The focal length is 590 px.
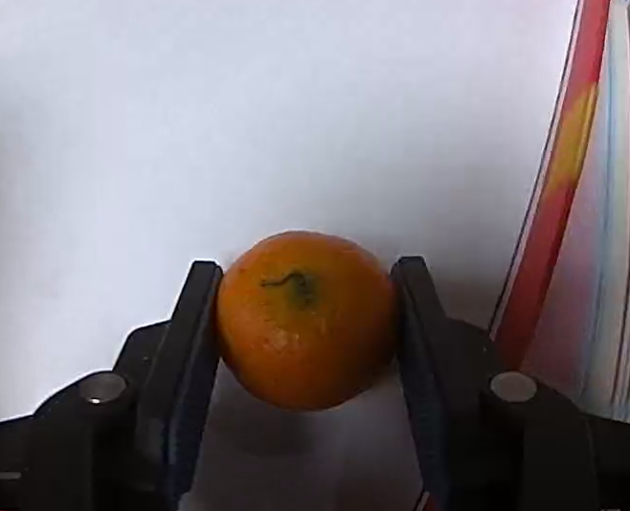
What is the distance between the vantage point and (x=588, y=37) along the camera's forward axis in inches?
4.97

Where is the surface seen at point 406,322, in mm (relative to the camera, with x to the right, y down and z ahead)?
(16, 12, 103)

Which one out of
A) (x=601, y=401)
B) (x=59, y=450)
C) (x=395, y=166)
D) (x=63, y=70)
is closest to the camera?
(x=59, y=450)

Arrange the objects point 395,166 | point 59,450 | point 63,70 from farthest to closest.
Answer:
point 63,70 → point 395,166 → point 59,450

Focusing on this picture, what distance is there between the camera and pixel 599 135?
139mm

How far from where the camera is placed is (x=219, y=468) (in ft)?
0.384

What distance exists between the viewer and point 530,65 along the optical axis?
0.144 meters

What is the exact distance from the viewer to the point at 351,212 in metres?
0.134

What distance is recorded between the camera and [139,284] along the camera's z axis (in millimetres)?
132

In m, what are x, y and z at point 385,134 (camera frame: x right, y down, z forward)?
(0.017, -0.029, 0.140)

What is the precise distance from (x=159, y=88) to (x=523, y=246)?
0.334 feet

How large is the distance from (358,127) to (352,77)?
15 mm

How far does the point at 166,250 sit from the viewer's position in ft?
0.441

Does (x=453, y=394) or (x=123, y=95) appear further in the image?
(x=123, y=95)

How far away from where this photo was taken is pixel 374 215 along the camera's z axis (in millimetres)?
133

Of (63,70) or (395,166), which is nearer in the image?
(395,166)

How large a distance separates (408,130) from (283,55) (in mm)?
40

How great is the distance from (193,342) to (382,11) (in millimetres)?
109

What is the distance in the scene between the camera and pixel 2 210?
14.2 centimetres

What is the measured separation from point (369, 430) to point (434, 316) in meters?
0.032

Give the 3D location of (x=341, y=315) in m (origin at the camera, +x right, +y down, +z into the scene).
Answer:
(0.004, 0.010, 0.098)

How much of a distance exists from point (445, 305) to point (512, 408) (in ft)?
0.160

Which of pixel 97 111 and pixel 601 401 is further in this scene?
pixel 97 111
